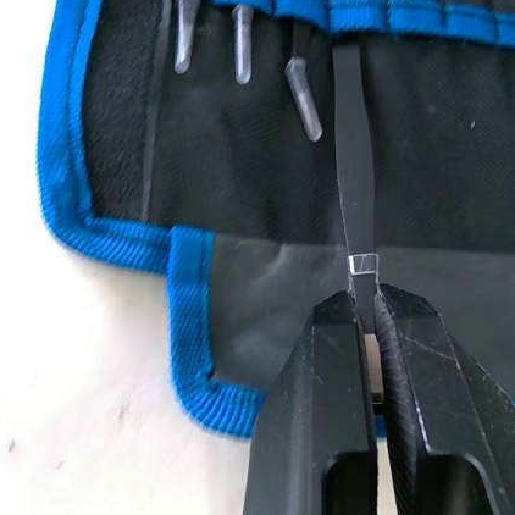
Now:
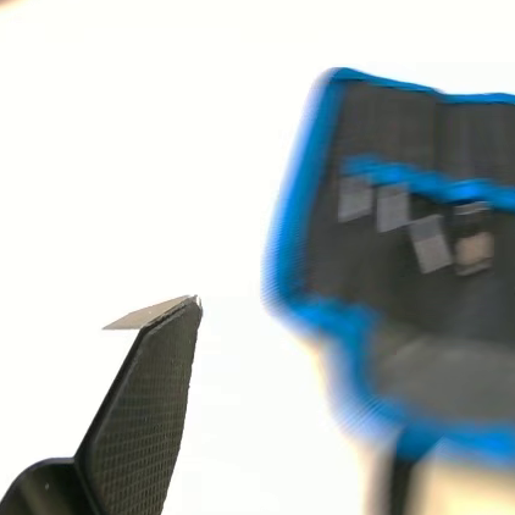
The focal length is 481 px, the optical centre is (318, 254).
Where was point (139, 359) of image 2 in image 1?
on the gripper
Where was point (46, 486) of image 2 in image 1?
on the gripper
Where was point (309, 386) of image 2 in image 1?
[27, 239]
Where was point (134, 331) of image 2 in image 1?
on the gripper
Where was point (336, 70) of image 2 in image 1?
out of view
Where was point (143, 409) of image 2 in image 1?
on the gripper
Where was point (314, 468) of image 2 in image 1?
[22, 356]
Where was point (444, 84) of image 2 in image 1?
out of view
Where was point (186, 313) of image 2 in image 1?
on the gripper
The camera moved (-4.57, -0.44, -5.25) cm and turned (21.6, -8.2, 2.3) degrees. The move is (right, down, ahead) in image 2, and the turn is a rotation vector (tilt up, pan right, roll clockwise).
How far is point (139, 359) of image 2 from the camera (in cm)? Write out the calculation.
In image 1: it moves with the camera, so can't triangulate
Depth by eye ≈ 7.1 cm
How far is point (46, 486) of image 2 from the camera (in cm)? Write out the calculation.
In image 1: it moves with the camera, so can't triangulate
Depth by eye ≈ 5.5 cm
